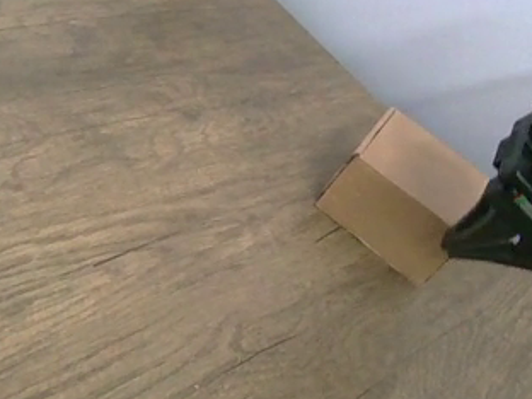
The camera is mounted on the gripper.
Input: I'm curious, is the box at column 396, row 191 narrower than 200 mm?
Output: yes
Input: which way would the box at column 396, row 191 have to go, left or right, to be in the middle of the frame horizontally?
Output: left
